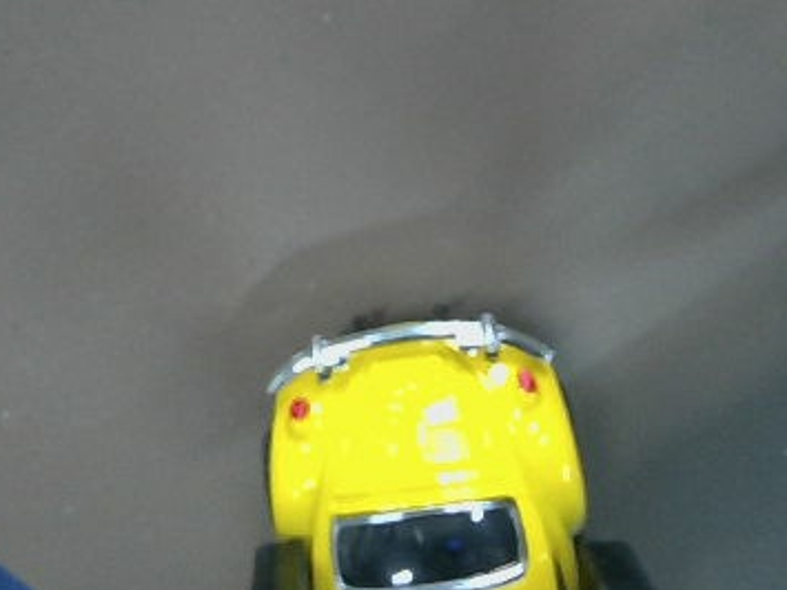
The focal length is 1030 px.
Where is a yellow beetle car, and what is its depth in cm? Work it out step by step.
Pixel: (424, 462)
Endpoints: (309, 553), (574, 535)
Size in the image = √((574 − 309)² + (553 − 535)²) = 266 px
Physical size ≈ 3.7 cm
Depth = focal length × physical size ÷ size in the image = 1030 × 3.7 ÷ 266 = 14.3 cm
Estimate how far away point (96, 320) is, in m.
0.158
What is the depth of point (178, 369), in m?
0.162
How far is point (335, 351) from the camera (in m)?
0.153
